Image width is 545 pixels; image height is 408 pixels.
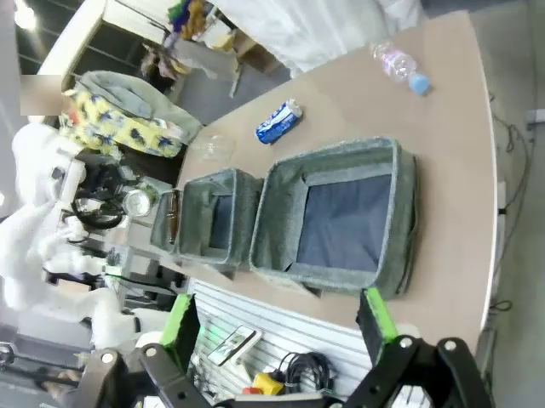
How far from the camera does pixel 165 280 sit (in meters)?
2.690

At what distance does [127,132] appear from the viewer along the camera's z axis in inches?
49.08

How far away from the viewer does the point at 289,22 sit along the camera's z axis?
25.26 inches

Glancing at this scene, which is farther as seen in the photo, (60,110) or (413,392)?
(60,110)

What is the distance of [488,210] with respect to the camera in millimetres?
336

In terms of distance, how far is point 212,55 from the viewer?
235.7 cm

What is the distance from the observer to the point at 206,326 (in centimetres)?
106.2

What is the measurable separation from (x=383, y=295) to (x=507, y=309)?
0.878 m

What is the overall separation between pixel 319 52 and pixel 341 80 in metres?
0.123

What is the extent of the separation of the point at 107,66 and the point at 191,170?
18.279ft

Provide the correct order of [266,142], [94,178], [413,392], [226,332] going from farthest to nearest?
[226,332] > [266,142] > [94,178] > [413,392]

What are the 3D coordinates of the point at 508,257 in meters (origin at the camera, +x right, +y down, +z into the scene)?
(0.884, 0.178, 0.898)

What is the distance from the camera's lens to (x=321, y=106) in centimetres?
67.2

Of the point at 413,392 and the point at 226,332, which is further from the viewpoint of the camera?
the point at 226,332

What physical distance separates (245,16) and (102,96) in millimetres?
863

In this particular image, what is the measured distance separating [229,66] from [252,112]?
1.854 meters

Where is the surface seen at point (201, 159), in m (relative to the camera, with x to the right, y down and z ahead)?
(-0.279, -0.200, 1.164)

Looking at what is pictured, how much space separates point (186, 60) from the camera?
7.727 feet

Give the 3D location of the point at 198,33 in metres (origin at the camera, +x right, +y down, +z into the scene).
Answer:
(-0.637, -1.526, 2.283)

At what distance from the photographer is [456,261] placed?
1.169ft

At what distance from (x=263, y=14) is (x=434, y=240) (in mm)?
633

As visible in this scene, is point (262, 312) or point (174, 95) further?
point (174, 95)

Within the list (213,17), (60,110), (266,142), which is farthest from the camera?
(213,17)
